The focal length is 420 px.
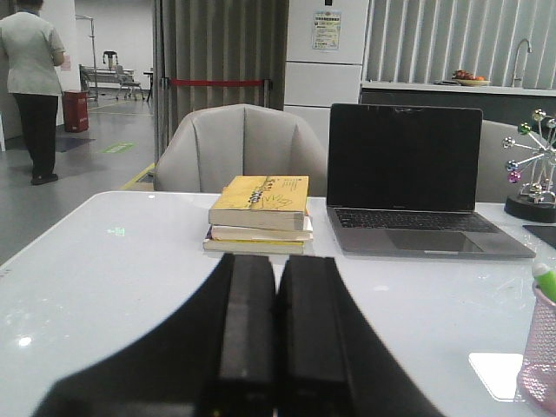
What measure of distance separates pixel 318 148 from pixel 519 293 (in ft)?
2.226

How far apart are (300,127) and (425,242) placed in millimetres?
602

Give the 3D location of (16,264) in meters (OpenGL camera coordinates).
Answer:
(-0.355, -0.102, -0.583)

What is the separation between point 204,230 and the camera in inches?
28.50

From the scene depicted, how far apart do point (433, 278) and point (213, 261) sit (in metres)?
0.311

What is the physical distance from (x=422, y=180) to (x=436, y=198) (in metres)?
0.047

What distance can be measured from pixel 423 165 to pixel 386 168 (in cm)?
7.4

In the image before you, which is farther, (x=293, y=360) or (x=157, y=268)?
(x=157, y=268)

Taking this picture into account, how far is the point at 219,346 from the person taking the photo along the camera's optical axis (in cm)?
7.5

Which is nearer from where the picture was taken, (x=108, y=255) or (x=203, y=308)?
(x=203, y=308)

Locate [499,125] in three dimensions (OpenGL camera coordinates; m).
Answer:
(0.572, 0.165, -1.114)

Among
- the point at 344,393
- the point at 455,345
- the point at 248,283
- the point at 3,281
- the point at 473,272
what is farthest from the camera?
the point at 473,272

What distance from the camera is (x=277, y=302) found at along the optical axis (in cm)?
9.7

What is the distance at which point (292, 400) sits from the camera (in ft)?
0.223

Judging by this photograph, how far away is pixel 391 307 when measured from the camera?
515 mm

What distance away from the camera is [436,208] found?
857 millimetres

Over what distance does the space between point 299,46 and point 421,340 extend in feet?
9.745

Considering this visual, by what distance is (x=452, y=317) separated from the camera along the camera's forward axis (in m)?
0.500

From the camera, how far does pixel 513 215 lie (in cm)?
88.1

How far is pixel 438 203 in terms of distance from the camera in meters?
0.857

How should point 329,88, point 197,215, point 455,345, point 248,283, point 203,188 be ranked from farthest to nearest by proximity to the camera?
point 329,88
point 203,188
point 197,215
point 455,345
point 248,283

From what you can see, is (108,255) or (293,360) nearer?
(293,360)

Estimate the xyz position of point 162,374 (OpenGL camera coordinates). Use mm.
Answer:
(-17, -28, -64)
